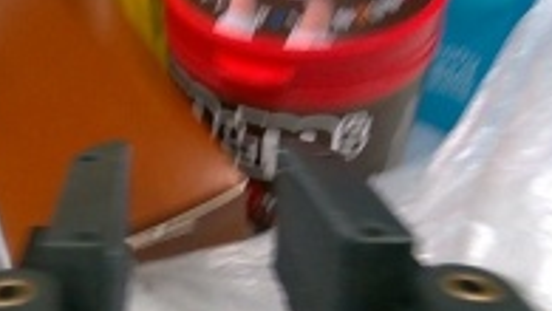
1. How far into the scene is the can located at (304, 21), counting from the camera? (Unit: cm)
12.6 cm
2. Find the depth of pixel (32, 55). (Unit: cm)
14.7 cm
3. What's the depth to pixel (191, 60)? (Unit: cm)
13.4 cm
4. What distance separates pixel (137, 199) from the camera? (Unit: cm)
11.9 cm
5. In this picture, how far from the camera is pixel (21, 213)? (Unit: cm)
11.2 cm
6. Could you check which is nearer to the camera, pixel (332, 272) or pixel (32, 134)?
Pixel (332, 272)
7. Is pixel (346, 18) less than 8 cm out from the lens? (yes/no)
No
